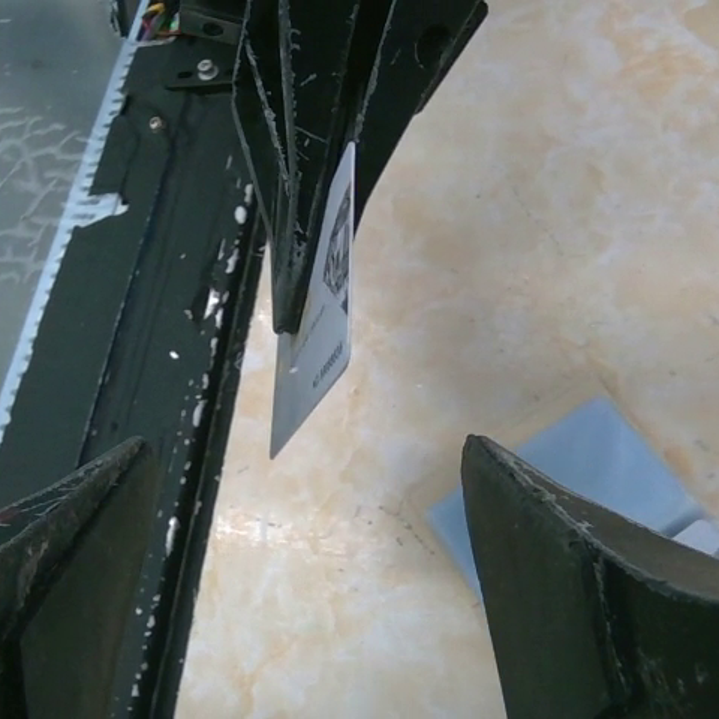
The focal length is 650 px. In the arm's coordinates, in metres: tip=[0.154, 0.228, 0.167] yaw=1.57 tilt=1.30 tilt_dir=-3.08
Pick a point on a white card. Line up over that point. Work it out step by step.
White card: at (313, 351)
Spot straight below the gripper: (389, 553)
Gap right in the image ≈ 0.001 m
Gap up in the image ≈ 0.027 m
Image right, in the arm's axes = (cos(yaw), sin(yaw)) = (cos(1.57), sin(1.57)) = (0.001, 1.000)
Image up, in the arm's axes = (-sin(yaw), cos(yaw)) = (-1.000, 0.001)
Move = gap right · image right + gap up · image up = 0.001 · (0.001, 1.000) + 0.027 · (-1.000, 0.001) = (-0.027, 0.001) m
Target = tip + move = (0.154, 0.228) + (-0.027, 0.001) = (0.127, 0.229) m
Length of the move = √((-0.027)² + 0.001²) = 0.027 m
Lined up already (within 0.02 m)? 0.027 ≥ 0.02, so no
